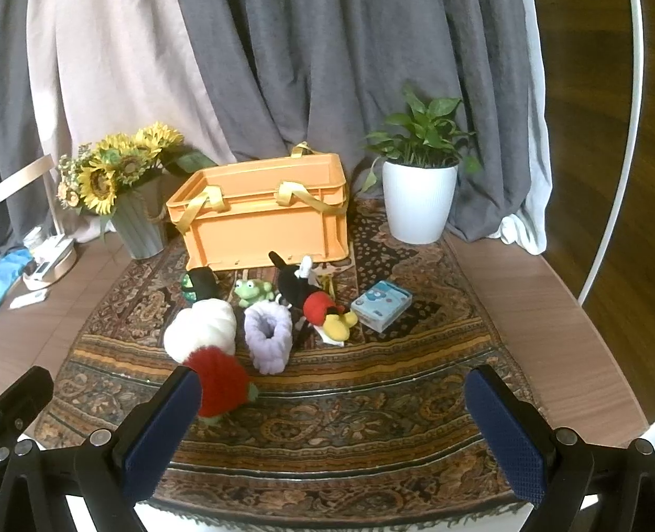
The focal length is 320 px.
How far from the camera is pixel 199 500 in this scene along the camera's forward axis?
0.782 ft

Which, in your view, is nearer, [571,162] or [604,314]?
[604,314]

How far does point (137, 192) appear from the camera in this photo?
0.53 m

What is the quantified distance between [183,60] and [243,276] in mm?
525

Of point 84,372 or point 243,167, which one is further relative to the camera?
point 243,167

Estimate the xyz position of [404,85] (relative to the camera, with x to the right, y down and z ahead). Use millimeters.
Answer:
(144, -342, 530)

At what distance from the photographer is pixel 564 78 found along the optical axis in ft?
1.21

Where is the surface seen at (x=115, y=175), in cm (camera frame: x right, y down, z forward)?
(-36.6, -15.7, 45.6)

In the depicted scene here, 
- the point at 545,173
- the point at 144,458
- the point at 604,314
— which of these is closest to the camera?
the point at 144,458

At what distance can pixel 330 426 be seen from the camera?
0.31m

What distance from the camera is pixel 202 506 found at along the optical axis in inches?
9.21

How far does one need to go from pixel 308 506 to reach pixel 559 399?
0.31m

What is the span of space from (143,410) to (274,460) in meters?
0.26

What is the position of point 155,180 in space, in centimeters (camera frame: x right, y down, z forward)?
(-34.4, -17.3, 56.6)

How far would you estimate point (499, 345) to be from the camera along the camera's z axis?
37.3 centimetres

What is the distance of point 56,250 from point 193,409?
82.6cm

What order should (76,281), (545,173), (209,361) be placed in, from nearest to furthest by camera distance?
(209,361)
(545,173)
(76,281)

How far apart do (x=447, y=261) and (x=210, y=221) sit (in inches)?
16.15

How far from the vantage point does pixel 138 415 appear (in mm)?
72

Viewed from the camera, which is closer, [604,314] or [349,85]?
[604,314]

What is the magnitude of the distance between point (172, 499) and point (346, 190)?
479 mm

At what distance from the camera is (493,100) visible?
17.04 inches

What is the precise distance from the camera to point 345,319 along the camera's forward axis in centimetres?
38.7
